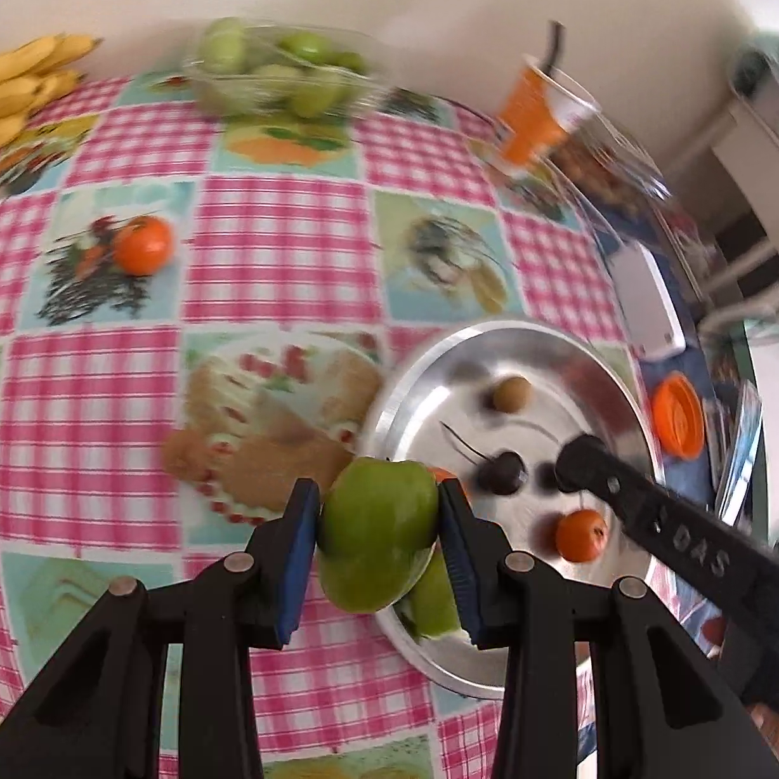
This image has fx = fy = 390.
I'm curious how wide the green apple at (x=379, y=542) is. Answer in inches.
1.3 inches
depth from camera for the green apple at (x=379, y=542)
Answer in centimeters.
10.2 centimeters
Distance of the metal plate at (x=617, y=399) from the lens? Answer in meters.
0.247 meters
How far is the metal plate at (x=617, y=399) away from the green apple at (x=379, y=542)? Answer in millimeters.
232 millimeters
